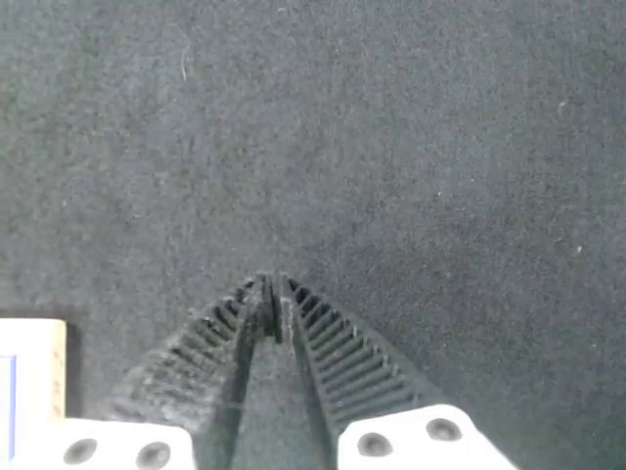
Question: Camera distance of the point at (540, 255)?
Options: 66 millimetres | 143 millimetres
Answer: 143 millimetres

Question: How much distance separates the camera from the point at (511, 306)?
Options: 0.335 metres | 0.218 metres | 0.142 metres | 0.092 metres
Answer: 0.142 metres

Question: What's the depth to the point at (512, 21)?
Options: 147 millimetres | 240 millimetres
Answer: 147 millimetres

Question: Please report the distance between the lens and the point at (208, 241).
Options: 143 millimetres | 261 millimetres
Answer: 143 millimetres

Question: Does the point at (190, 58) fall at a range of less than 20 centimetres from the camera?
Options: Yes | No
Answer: Yes

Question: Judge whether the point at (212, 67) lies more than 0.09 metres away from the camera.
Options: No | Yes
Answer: Yes

